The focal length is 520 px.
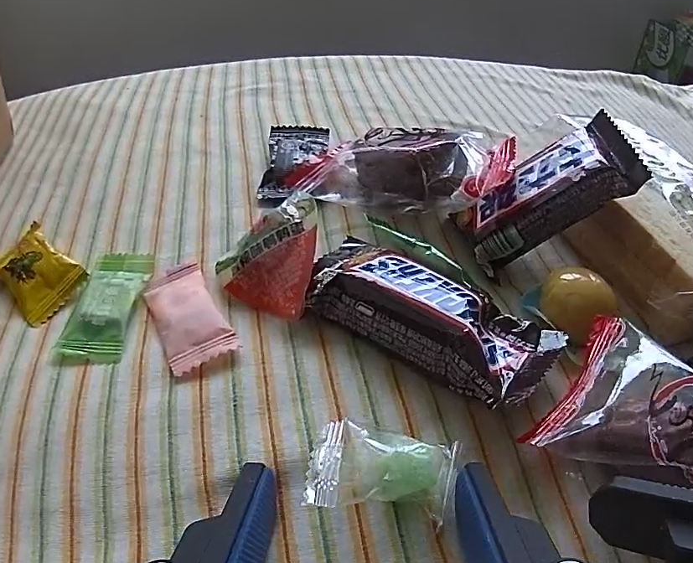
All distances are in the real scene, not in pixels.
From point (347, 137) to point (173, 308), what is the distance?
13.4 cm

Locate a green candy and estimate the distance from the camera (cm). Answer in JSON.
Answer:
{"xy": [382, 476], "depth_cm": 11.4}

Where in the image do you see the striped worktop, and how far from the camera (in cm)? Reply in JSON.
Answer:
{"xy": [41, 457], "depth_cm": 11.8}

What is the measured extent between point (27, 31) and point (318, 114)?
1.981ft

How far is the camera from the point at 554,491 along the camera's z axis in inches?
4.81

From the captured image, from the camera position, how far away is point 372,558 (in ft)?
0.354

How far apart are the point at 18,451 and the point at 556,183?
19.2cm

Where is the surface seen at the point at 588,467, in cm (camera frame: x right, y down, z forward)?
(6.9, 5.1, 12.8)

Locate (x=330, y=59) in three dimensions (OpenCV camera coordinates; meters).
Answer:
(-0.012, -0.151, 0.327)

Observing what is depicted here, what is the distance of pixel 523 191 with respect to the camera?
0.176 m

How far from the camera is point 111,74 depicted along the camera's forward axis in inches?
26.10

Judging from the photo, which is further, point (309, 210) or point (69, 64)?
point (69, 64)

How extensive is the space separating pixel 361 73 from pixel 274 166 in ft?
0.449

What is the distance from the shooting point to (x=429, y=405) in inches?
5.54

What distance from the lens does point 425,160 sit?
0.610 feet

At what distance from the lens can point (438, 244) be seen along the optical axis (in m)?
0.194

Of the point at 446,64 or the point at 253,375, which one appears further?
the point at 446,64

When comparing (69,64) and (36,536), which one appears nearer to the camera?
(36,536)

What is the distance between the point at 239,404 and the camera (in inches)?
5.38
